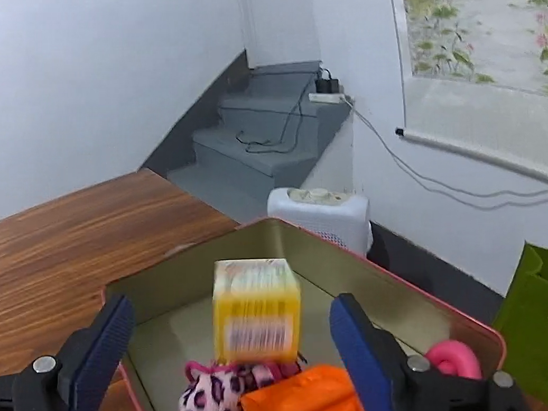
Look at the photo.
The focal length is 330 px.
Suppose the tin located at (396,280) gets flicked horizontally so it crosses the whole picture before leaving. Does it go left or right? Answer: Left
Would pulling the tin located at (396,280) to the left bring it closer to the centre of the photo? Answer: Yes
